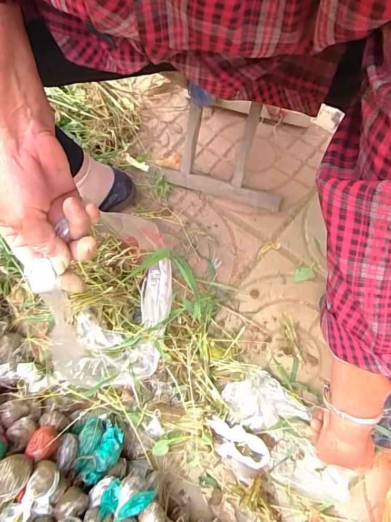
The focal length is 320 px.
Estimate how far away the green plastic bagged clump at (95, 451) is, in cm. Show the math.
Opposite edges: (96, 416), (88, 486)
Physical span ≈ 10.6 cm
Span in the image = sqrt((96 - 88)^2 + (486 - 416)^2) = 70 px
Distance from the camera = focal length * physical span / span in the image = 320 * 10.6 / 70 = 48.5 cm
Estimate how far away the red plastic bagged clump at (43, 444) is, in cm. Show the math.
Opposite edges: (41, 427), (41, 460)
Physical span ≈ 4.7 cm
Span in the image = 460 - 427 = 33 px
Distance from the camera = focal length * physical span / span in the image = 320 * 4.7 / 33 = 45.6 cm
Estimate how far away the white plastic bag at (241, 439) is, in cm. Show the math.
Opposite edges: (210, 427), (269, 452)
Physical span ≈ 9.7 cm
Span in the image = sqrt((269 - 210)^2 + (452 - 427)^2) = 64 px
Distance from the camera = focal length * physical span / span in the image = 320 * 9.7 / 64 = 48.5 cm
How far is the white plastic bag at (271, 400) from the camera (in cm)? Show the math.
Opposite edges: (228, 414), (310, 414)
Physical span ≈ 13.0 cm
Span in the image = 310 - 228 = 82 px
Distance from the camera = focal length * physical span / span in the image = 320 * 13.0 / 82 = 50.7 cm
